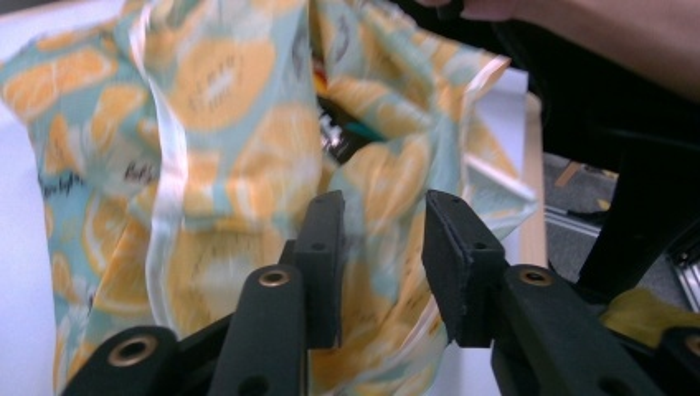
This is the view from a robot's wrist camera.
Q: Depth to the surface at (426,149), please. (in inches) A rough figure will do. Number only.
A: 6
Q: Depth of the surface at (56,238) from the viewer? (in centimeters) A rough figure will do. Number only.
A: 16
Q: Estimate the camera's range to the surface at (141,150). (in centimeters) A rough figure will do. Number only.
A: 15
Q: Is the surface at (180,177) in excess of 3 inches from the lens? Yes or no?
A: yes
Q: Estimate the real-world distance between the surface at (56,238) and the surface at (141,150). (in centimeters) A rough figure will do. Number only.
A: 6
